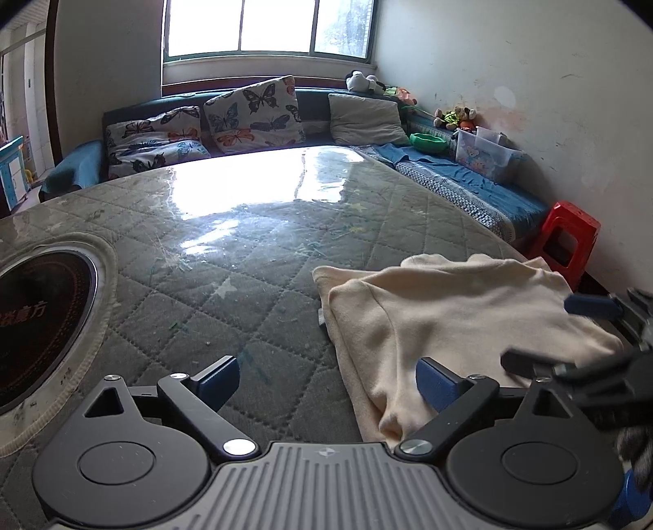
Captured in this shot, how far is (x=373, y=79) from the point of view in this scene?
2.022 m

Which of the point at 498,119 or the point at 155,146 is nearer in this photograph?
the point at 155,146

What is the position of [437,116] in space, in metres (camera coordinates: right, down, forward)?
(0.850, -1.314, 1.946)

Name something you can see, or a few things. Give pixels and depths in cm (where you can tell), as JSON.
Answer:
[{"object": "round black cooktop", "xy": [41, 326]}, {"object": "cream garment", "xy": [449, 322], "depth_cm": 19.5}, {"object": "clear box", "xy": [486, 155]}]

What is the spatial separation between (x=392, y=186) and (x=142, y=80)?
1.930 meters

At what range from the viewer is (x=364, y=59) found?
2.452 meters

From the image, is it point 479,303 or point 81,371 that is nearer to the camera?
point 81,371

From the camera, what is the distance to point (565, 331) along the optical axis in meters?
0.198

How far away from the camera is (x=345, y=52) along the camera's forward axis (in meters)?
2.364

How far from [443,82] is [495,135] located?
0.807m

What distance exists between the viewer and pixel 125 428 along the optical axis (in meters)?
0.056

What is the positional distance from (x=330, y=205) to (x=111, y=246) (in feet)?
0.884

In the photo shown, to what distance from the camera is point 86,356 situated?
0.538ft

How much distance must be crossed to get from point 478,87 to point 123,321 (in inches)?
95.08

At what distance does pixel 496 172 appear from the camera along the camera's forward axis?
1.556 metres

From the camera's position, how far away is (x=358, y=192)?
0.413m

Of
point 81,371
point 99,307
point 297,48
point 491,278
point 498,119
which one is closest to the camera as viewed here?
point 81,371

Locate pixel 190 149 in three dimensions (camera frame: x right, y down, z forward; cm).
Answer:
(-75.5, -76.4, 142.4)
